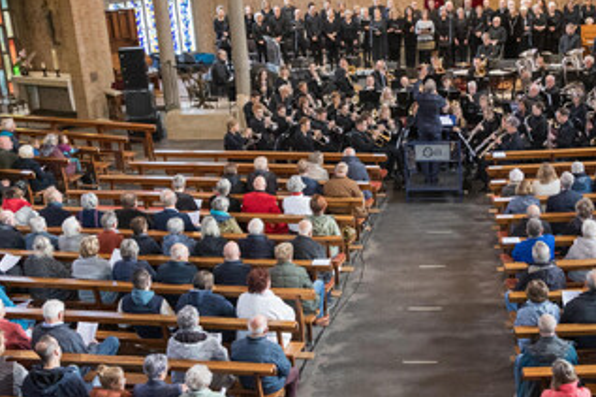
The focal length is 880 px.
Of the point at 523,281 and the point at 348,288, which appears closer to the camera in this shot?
the point at 523,281

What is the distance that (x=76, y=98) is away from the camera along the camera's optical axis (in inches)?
709

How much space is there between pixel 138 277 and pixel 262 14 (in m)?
12.7

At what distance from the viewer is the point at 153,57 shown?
1968 cm

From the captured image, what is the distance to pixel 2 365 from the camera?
6.06m

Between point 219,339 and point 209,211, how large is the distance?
3348 millimetres

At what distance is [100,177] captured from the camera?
11879 mm

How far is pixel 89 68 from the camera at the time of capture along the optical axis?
1801 cm

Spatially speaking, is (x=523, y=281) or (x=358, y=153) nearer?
(x=523, y=281)

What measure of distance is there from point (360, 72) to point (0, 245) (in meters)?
10.0

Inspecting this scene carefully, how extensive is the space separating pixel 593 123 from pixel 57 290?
777 centimetres

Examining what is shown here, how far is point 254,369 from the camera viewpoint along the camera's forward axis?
237 inches

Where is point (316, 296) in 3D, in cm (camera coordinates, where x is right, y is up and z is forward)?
(16, -83, 753)

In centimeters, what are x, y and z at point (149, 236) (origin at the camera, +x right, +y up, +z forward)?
(-141, -37, 867)

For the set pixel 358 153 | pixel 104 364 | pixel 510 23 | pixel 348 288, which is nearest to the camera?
pixel 104 364

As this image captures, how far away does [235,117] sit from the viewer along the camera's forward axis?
1585 cm

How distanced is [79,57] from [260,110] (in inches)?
249

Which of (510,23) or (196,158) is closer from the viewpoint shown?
(196,158)

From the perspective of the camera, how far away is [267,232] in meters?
9.49

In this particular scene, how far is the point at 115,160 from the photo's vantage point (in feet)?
47.5

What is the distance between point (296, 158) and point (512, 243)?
4.55 meters

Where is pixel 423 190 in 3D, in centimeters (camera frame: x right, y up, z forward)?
(174, 11, 1211)

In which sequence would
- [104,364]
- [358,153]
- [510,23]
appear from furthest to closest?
1. [510,23]
2. [358,153]
3. [104,364]
